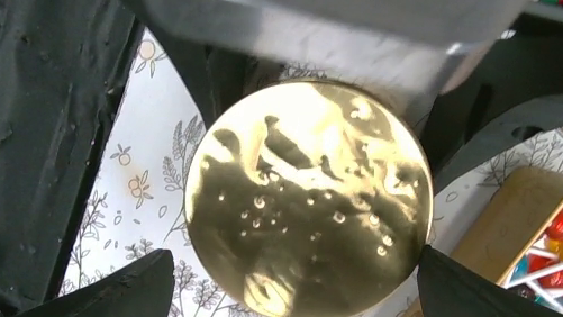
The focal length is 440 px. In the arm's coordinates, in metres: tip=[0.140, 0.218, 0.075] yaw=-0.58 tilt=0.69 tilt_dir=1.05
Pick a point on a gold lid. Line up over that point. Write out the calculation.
Gold lid: at (309, 189)
Spot straight below the gripper: (294, 259)
Gap right in the image ≈ 0.006 m
Gap up in the image ≈ 0.024 m
Image right, in the arm's axes = (cos(yaw), sin(yaw)) = (cos(-0.58), sin(-0.58)) = (0.836, -0.548)
Image up, in the arm's axes = (-sin(yaw), cos(yaw)) = (0.548, 0.836)
Move = gap right × image right + gap up × image up = 0.006 × (0.836, -0.548) + 0.024 × (0.548, 0.836) = (0.018, 0.017) m
Target = tip + move = (0.140, 0.218) + (0.018, 0.017) = (0.158, 0.235) m
Length of the move = √(0.018² + 0.017²) = 0.025 m
Lined up to begin with (within 0.02 m)? 0.025 ≥ 0.02, so no
